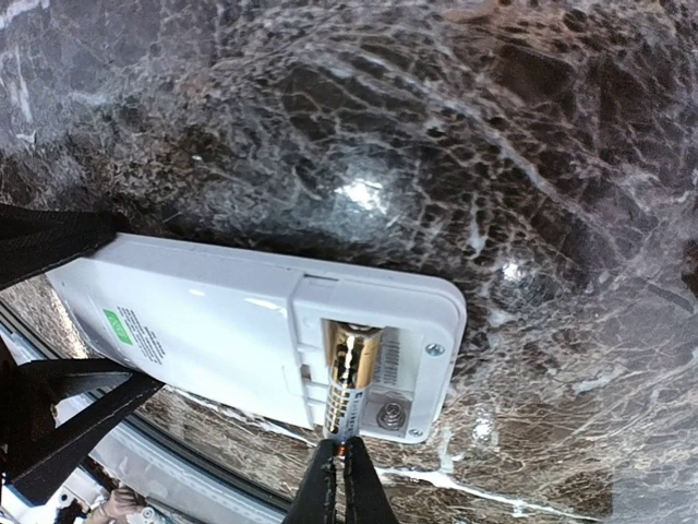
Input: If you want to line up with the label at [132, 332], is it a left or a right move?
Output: left
